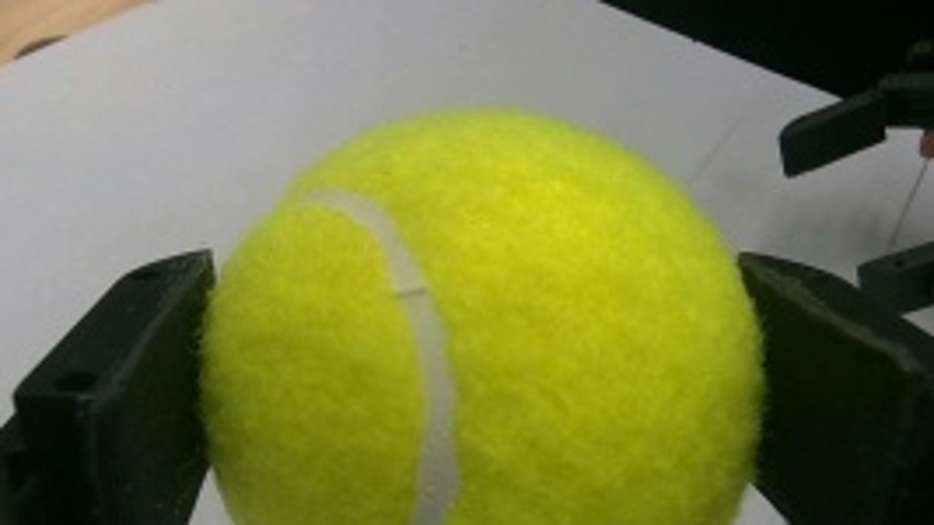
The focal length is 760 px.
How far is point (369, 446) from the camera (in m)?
0.08
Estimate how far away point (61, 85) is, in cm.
36.4
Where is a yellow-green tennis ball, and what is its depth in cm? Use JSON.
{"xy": [480, 369], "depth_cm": 8.1}
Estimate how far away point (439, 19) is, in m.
0.45
